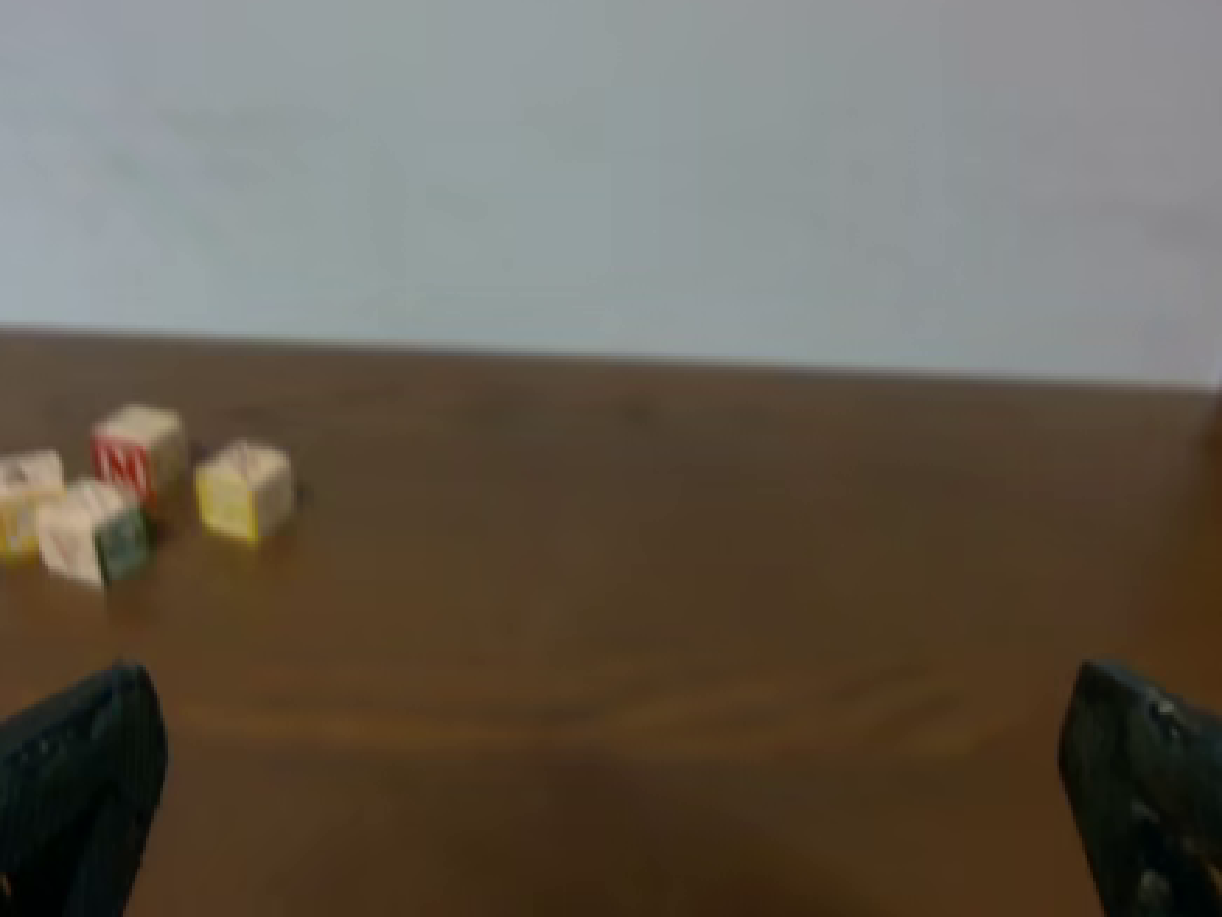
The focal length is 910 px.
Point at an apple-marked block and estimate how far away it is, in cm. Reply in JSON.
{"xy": [23, 478], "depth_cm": 39.5}
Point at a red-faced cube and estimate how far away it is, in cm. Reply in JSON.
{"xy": [141, 441], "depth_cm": 42.9}
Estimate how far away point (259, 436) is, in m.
0.503
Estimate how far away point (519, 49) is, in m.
0.545
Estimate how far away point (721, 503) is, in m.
0.484
